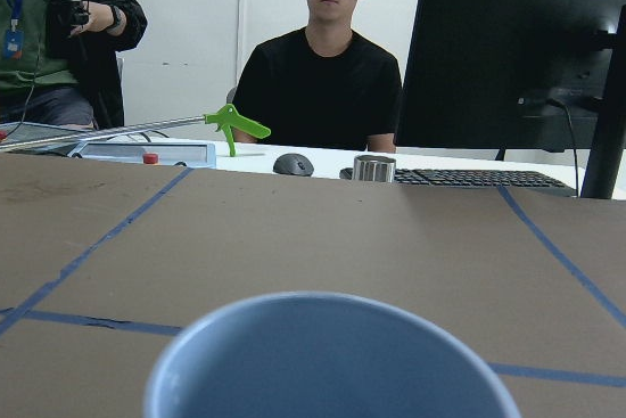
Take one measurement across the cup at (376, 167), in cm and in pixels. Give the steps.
True span ≈ 5.6 cm
Endpoints: (352, 166), (394, 169)
Span in pixels = √((394 - 352)² + (169 - 166)²) = 42 px
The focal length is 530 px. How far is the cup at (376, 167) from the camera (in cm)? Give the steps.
Distance from the camera = focal length × true span / span in pixels = 530 × 5.6 / 42 = 70.7 cm
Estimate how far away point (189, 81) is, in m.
2.58
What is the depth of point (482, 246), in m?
0.48
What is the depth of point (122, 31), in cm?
179.8
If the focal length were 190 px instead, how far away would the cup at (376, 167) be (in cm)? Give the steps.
Distance from the camera = focal length × true span / span in pixels = 190 × 5.6 / 42 = 25.3 cm
